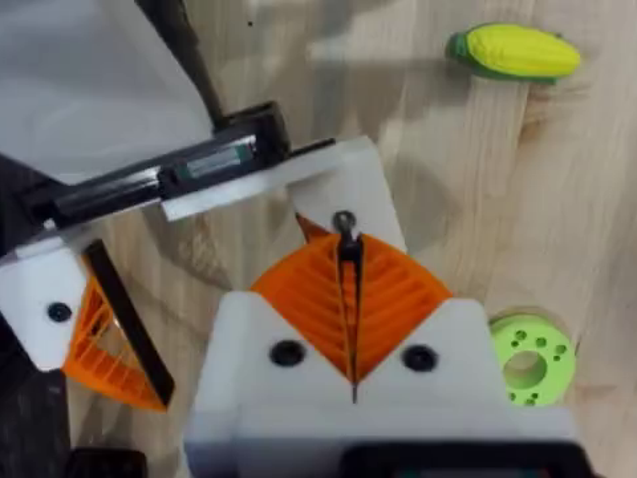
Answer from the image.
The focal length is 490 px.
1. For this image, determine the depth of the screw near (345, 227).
The camera is 205 millimetres from the screw near (345, 227).
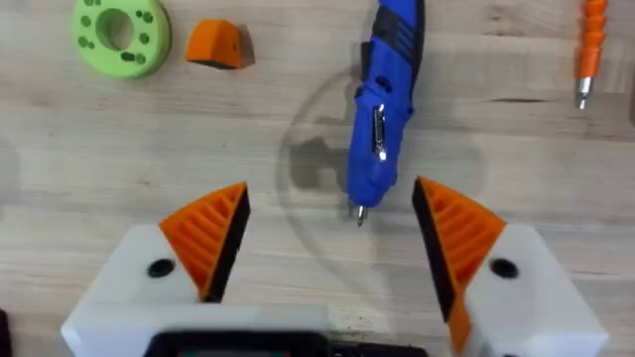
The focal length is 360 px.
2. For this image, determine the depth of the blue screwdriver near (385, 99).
The camera is 318 millimetres from the blue screwdriver near (385, 99).
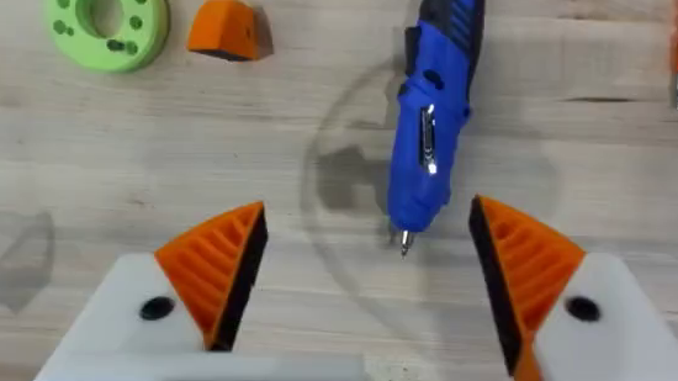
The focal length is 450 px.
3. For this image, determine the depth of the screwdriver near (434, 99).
The camera is 315 millimetres from the screwdriver near (434, 99).
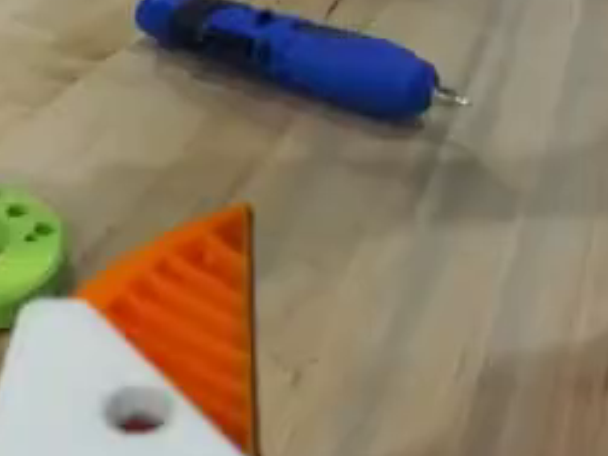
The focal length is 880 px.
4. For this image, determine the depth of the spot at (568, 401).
The camera is 389 millimetres from the spot at (568, 401).
